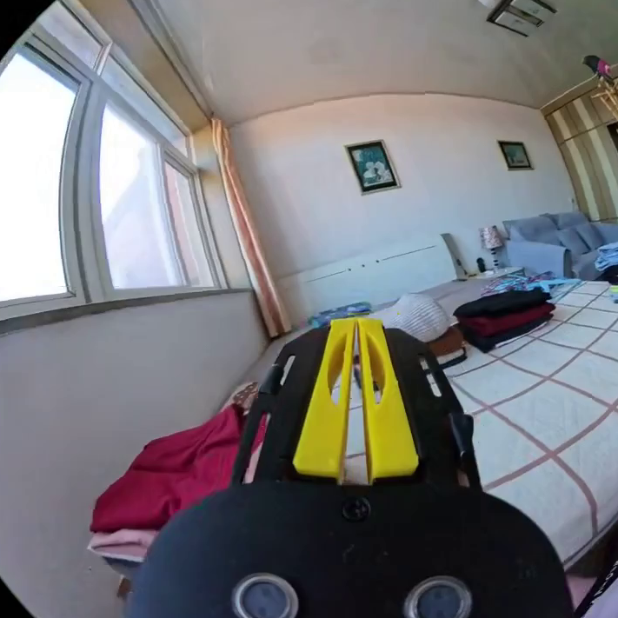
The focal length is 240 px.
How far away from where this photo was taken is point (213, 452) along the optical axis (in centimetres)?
32.8

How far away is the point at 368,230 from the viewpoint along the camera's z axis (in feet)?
7.90

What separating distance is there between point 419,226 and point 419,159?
827mm

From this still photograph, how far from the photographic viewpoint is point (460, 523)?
0.03m

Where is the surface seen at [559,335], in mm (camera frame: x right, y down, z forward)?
(838, 77, 537)

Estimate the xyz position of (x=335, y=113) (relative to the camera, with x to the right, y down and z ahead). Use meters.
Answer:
(0.219, -2.281, 2.324)

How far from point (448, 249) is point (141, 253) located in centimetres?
276.5

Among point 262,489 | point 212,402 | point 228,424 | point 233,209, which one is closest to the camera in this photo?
point 262,489

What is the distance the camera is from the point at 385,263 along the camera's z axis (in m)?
2.40

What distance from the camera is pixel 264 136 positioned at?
7.855 ft

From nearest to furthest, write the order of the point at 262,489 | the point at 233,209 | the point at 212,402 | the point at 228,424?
the point at 262,489 → the point at 228,424 → the point at 212,402 → the point at 233,209

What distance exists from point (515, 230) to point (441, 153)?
125.6 cm

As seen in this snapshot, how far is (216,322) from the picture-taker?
141.3 cm

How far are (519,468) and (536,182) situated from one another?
3973mm

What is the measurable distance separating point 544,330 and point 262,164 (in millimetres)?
2808

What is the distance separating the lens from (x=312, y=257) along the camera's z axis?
2463 mm

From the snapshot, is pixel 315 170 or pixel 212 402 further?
pixel 315 170

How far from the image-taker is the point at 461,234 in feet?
7.67

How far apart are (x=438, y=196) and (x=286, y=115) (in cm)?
199.5

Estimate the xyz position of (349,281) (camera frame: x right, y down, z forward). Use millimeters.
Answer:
(407, -283, 2432)

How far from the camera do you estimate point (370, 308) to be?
2.27m

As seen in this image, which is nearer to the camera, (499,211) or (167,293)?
(167,293)
